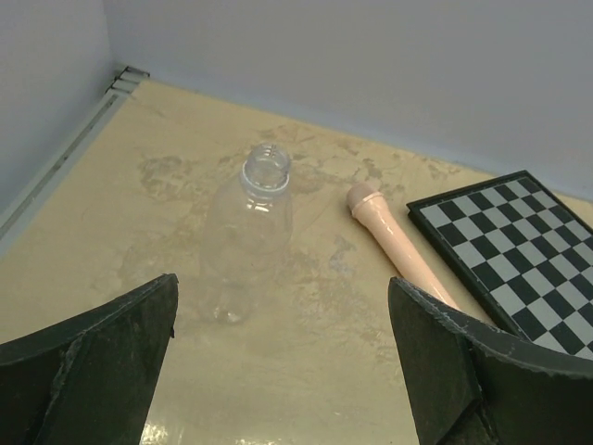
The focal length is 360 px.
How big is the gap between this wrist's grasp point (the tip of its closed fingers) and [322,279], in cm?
28.3

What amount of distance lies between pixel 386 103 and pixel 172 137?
357 mm

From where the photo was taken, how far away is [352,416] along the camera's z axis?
33.8 cm

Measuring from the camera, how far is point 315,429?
1.060 feet

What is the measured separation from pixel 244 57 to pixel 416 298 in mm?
568

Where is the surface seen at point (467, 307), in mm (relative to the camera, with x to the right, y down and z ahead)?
(208, 103, 452)

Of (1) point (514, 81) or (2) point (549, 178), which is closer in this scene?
(1) point (514, 81)

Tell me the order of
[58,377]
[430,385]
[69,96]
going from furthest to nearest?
[69,96] → [430,385] → [58,377]

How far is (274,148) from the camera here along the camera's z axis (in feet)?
1.827

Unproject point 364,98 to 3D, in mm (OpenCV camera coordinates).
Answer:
(107, -217, 617)

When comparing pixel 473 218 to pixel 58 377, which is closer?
pixel 58 377

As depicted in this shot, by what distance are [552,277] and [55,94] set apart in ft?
2.364

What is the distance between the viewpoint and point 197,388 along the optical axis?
1.052 feet

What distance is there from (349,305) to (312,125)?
0.338 metres

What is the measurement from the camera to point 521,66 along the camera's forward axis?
0.555 meters

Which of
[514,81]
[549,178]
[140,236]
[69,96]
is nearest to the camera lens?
[140,236]

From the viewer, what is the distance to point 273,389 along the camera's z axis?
1.101 ft

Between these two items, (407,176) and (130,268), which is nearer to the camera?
(130,268)

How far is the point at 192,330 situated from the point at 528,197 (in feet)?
1.901

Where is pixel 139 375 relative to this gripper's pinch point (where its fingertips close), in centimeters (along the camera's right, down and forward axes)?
(-4.3, 2.3, -3.5)

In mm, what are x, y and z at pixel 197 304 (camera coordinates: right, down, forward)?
(-107, 81, 370)

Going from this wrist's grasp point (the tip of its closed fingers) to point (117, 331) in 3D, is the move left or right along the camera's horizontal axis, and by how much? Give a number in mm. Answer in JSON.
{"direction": "left", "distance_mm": 43}

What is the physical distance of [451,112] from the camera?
2.043 ft

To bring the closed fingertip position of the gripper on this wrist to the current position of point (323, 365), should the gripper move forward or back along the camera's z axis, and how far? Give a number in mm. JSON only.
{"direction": "forward", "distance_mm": 214}

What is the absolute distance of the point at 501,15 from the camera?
50.7cm

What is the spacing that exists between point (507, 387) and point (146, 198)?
1.445 ft

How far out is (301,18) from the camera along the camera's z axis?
533 mm
